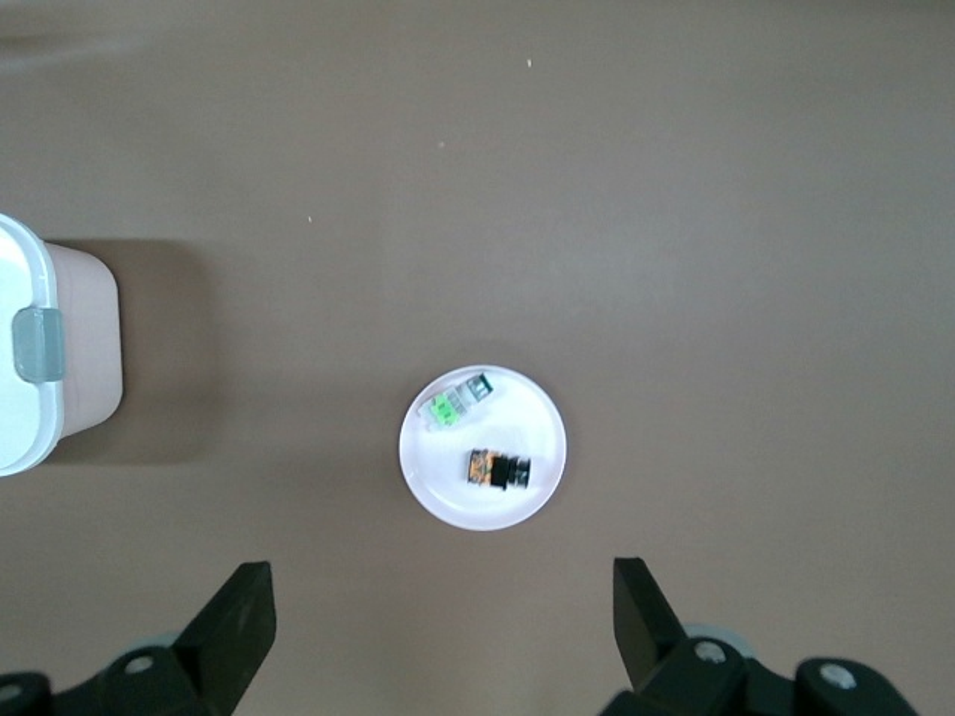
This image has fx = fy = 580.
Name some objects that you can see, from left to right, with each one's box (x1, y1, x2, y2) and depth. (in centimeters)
- white plastic container: [0, 215, 122, 477]; 50.9 cm
- white round plate: [400, 365, 567, 531]; 65.1 cm
- small clear bottle: [418, 373, 494, 430]; 62.6 cm

